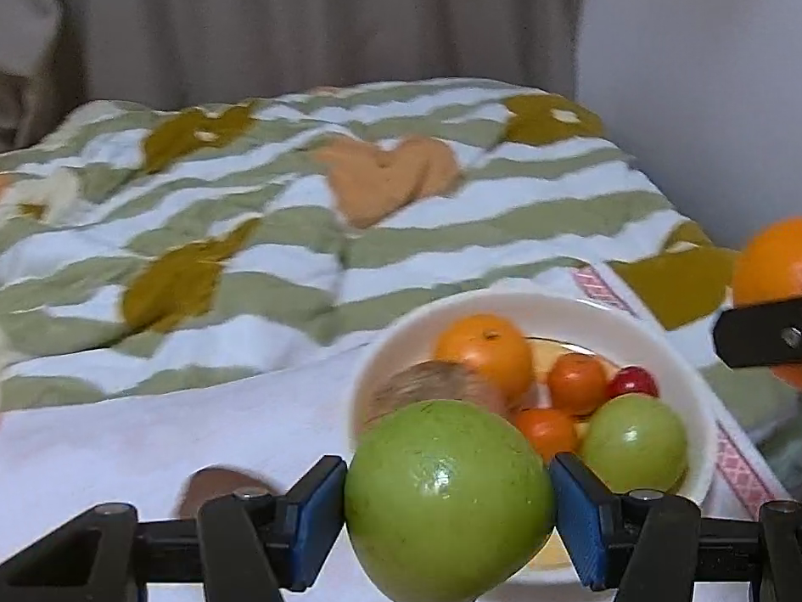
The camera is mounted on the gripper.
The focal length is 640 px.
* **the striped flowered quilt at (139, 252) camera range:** 32 inches
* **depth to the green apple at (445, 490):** 5 inches
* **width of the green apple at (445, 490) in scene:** 2 inches
